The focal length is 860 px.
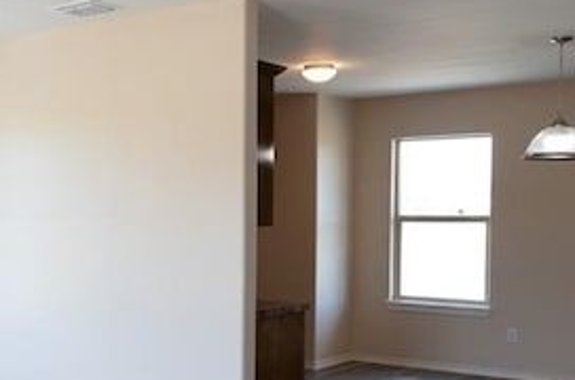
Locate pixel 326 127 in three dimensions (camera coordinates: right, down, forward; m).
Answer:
(0.33, -0.56, 8.04)

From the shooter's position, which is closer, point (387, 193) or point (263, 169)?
point (263, 169)

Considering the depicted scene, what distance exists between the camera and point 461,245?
8085 mm

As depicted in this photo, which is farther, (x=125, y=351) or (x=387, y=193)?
(x=387, y=193)

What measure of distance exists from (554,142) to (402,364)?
300 cm

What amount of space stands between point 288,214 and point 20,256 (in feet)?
11.1

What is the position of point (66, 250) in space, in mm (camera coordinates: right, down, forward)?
(-1285, 348, 4865)

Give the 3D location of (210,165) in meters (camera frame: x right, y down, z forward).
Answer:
(-0.39, -0.12, 4.36)

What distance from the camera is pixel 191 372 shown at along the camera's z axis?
4.39m

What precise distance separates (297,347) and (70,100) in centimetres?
193

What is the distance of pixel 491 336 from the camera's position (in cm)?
786

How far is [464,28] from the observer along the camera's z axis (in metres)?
5.34

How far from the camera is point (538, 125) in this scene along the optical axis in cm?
765

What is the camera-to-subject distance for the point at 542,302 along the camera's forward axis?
7.65 m

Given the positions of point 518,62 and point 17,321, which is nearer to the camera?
point 17,321

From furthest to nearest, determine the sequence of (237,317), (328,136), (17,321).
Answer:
(328,136)
(17,321)
(237,317)

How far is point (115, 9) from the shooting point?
4483 millimetres

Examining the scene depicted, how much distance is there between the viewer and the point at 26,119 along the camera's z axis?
16.6 ft

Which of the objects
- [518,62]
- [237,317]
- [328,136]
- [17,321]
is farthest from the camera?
[328,136]

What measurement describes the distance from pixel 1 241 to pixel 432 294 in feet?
14.4

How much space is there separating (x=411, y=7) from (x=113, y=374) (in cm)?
254

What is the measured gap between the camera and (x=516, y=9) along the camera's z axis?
488cm

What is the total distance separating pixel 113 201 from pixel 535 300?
14.3ft
